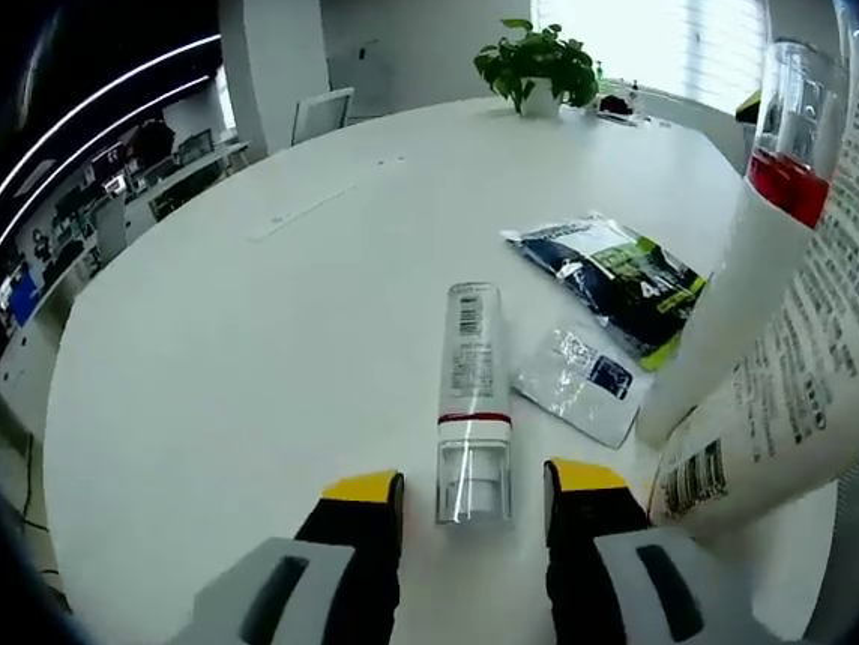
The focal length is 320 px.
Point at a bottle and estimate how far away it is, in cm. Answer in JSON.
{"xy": [473, 492], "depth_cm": 9.6}
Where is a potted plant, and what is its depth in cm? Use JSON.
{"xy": [539, 71], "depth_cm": 64.4}
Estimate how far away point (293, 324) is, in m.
0.195
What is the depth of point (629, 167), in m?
0.423
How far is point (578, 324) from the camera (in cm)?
17.9
